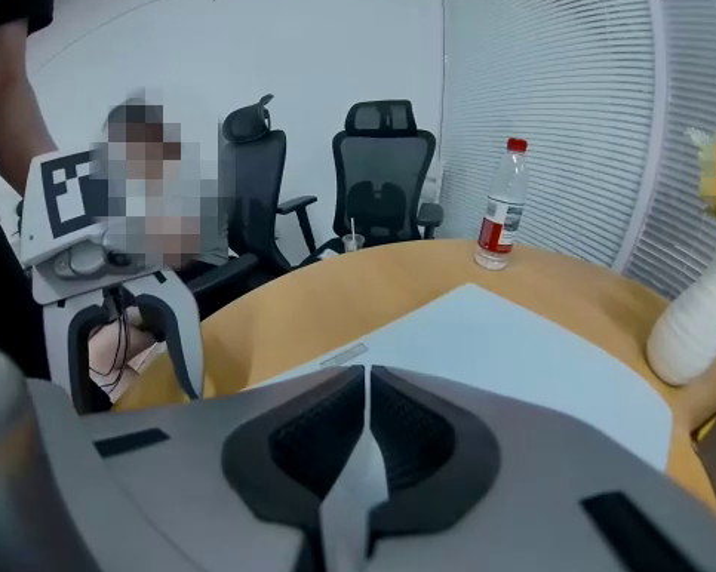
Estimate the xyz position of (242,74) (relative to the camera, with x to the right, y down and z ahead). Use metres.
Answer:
(-0.726, -1.226, 0.910)

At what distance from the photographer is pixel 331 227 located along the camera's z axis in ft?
4.644

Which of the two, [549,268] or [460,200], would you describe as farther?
[460,200]

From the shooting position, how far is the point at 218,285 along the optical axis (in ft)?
1.876

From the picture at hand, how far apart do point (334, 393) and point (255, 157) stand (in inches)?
37.74

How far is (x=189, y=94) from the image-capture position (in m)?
0.901

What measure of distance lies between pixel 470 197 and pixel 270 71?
1.381 m

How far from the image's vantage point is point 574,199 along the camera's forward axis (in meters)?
0.492

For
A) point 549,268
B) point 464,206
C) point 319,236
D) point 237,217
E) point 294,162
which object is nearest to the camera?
point 549,268

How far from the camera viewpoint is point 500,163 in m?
0.290

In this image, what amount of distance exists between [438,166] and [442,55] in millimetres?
691

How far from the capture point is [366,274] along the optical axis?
0.377 m

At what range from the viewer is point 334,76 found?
3.151 ft

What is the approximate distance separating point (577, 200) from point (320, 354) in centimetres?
83.2

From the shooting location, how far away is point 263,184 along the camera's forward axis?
0.779 meters

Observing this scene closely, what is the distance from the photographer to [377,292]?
1.108ft

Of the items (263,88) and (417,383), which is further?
(263,88)

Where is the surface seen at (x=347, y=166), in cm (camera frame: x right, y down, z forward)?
(-6.0, -60.8, 104.3)

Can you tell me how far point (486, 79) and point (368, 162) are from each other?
0.692 m

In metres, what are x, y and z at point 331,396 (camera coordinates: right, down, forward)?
(-0.011, 0.044, 0.087)

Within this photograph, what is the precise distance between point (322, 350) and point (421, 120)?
138.9 centimetres

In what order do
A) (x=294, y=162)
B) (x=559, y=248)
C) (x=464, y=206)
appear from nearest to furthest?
(x=559, y=248) → (x=464, y=206) → (x=294, y=162)

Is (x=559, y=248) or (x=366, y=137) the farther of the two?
(x=366, y=137)
